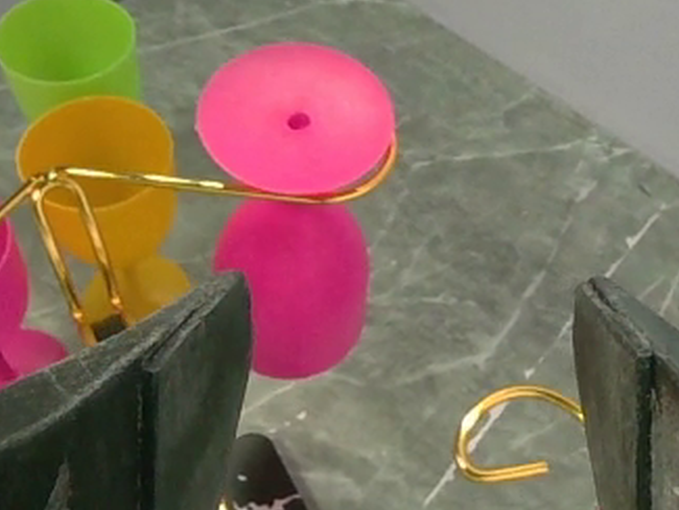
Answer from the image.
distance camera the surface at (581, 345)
Estimated at 14.1cm.
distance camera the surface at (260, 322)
Estimated at 40.2cm.
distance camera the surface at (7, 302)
Estimated at 45.9cm.
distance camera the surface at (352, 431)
Estimated at 56.7cm.
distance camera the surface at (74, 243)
Estimated at 49.1cm.
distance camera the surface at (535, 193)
Estimated at 68.3cm.
